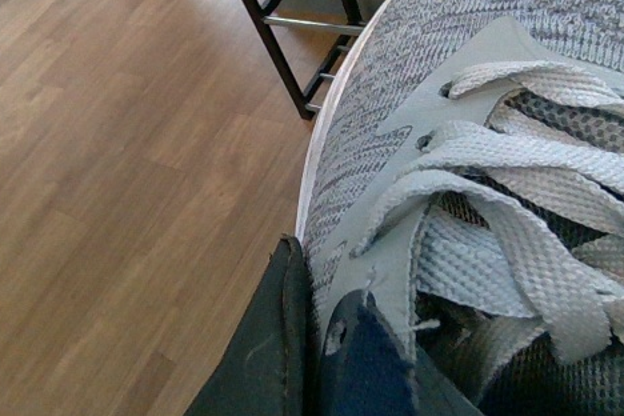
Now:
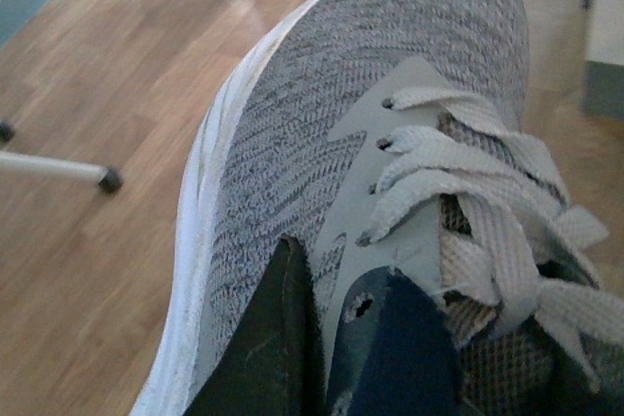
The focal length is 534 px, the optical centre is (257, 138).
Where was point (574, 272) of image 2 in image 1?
on the gripper
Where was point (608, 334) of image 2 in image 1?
on the gripper
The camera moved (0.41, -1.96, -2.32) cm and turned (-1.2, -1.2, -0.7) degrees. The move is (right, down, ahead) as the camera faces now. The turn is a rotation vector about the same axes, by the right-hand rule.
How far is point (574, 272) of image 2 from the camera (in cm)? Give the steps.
Match in image 1: it moves with the camera, so can't triangulate
Depth by eye ~ 8.0 cm
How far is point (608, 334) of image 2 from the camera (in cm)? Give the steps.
Match in image 1: it moves with the camera, so can't triangulate
Depth by eye ~ 7.6 cm
